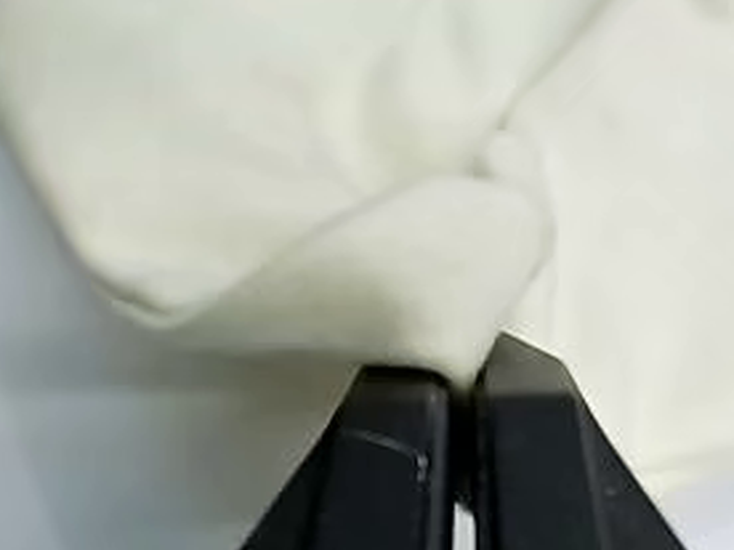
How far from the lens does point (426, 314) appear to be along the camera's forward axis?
8.1 centimetres

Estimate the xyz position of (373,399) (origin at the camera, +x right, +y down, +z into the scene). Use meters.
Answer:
(0.001, 0.011, 0.074)

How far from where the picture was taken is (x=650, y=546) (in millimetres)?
61

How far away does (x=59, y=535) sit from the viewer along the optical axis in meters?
0.139

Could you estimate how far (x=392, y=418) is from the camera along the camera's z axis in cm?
7.2

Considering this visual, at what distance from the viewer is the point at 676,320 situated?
0.142 metres

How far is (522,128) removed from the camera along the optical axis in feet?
0.523

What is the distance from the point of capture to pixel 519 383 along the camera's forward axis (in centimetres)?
7.4

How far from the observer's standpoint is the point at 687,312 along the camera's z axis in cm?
14.3

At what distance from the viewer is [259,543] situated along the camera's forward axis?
6.4 centimetres
